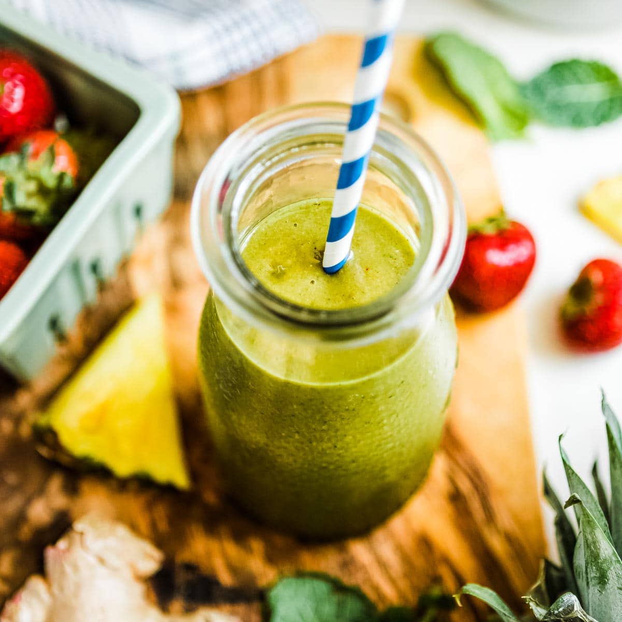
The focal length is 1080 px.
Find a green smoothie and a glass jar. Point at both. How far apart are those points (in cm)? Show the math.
Green smoothie: at (321, 392), depth ≈ 26.2 cm
Glass jar: at (325, 367), depth ≈ 26.2 cm
Offset across the image ≈ 0.6 cm
Depth offset = 26.2 − 26.2 = 0.0 cm
Distance = √(offset across the image² + depth offset²) = √(0.6² + 0.0²) = 0.6 cm
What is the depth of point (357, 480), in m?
0.29
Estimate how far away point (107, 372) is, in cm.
34.3
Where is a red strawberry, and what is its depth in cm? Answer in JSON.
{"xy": [495, 264], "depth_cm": 35.1}
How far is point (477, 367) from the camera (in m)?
0.35
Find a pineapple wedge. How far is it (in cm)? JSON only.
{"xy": [124, 403], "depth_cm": 34.1}
